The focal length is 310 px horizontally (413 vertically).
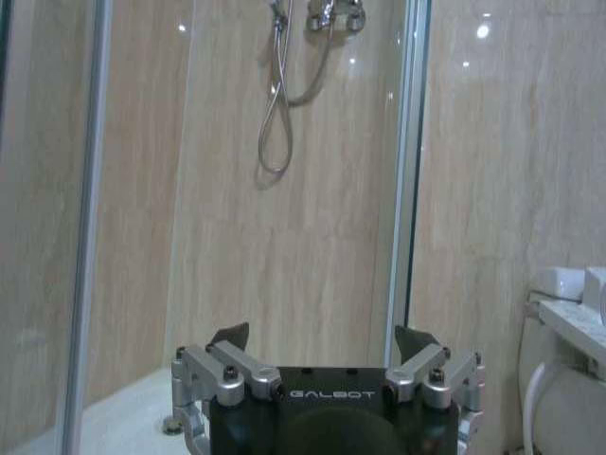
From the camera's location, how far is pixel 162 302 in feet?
3.529

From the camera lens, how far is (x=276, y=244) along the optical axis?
3.438ft

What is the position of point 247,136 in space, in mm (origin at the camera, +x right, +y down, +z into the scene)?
(-215, -259, 1099)

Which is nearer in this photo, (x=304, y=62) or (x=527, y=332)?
(x=527, y=332)

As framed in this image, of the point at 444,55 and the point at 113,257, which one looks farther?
the point at 444,55

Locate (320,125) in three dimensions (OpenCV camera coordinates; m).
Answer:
(0.045, -0.276, 1.058)

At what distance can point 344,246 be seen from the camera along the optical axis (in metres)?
1.010

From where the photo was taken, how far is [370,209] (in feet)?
3.304

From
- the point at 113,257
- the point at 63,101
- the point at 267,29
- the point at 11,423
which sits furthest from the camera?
the point at 267,29

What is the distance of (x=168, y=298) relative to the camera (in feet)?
3.598

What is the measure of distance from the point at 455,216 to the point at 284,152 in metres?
0.585

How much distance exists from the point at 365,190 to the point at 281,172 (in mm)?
289

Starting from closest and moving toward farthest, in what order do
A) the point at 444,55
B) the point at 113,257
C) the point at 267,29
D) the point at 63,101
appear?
the point at 63,101 < the point at 113,257 < the point at 444,55 < the point at 267,29

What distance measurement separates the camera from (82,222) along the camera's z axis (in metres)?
0.350

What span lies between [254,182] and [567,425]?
983mm

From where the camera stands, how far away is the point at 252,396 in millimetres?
139

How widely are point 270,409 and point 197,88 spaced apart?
1.187m

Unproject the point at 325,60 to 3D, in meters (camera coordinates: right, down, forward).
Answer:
(0.062, -0.452, 1.073)

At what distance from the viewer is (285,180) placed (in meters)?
1.062

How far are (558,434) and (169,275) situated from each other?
3.864ft

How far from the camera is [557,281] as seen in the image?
2.537 ft

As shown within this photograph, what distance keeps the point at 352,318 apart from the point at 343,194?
303 mm

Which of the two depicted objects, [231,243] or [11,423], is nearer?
[11,423]
